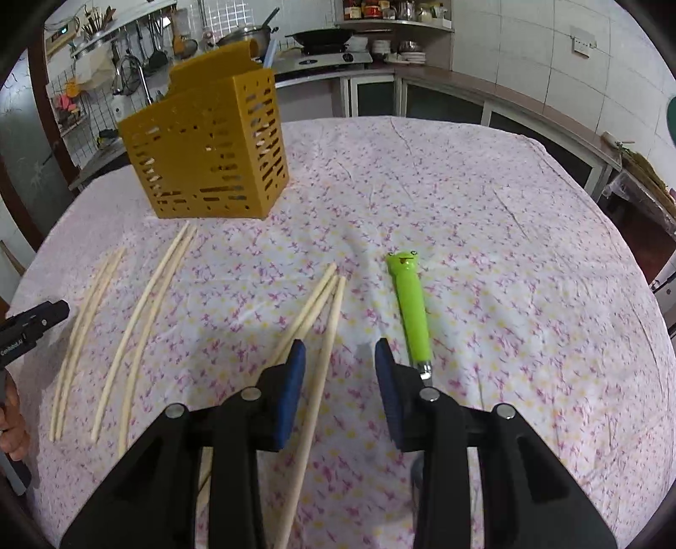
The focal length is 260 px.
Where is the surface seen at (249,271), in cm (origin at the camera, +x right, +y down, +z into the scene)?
(-6.8, -0.5, 19.0)

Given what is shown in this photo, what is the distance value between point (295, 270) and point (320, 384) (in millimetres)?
86

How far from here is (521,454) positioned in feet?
0.157

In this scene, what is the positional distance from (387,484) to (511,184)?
0.325 m

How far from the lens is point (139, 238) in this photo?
0.743 feet

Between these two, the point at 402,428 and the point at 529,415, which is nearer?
the point at 402,428

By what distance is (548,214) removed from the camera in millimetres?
216

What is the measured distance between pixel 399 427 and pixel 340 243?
15.2 cm

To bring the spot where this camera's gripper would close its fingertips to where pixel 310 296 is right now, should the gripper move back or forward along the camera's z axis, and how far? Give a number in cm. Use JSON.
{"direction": "forward", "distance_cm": 4.4}

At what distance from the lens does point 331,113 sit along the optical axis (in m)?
1.082

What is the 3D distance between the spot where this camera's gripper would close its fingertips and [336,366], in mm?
20

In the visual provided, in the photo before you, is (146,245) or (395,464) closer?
(395,464)

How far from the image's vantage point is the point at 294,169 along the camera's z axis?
0.934 feet

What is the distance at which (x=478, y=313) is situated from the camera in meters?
0.155

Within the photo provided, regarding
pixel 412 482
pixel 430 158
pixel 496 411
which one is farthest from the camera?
pixel 430 158

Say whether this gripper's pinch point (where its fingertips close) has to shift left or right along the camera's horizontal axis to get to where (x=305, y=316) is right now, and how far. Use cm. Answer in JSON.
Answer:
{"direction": "left", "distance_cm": 2.3}

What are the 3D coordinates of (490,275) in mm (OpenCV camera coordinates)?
(114, -2, 172)

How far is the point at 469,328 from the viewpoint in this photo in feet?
0.488

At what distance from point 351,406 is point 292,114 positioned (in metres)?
1.184

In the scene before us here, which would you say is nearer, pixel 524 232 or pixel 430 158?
pixel 524 232

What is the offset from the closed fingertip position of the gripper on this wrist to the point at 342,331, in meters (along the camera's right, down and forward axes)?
(0.001, -0.004, 0.027)

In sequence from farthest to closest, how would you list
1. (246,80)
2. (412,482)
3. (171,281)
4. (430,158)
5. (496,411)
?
1. (430,158)
2. (171,281)
3. (246,80)
4. (412,482)
5. (496,411)

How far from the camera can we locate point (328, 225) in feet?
0.708

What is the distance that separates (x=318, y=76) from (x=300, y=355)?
3.766 feet

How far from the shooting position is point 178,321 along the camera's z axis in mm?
164

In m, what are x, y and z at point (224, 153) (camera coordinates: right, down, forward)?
(-0.093, -0.102, 0.181)

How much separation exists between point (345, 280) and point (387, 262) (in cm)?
3.3
